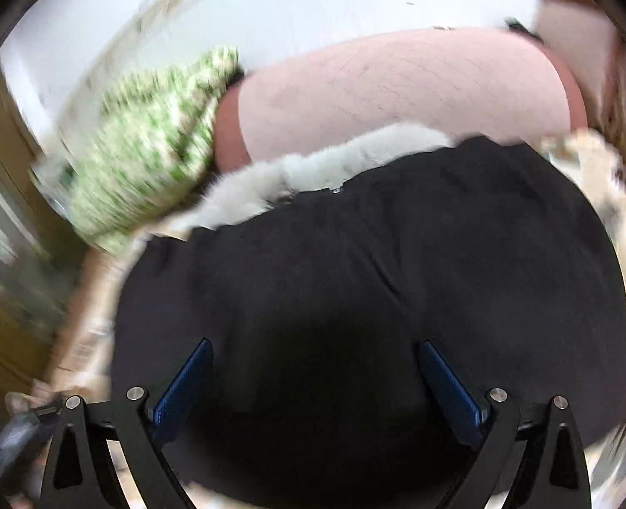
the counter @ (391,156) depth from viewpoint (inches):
Counter not found.
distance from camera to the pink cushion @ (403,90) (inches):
12.4
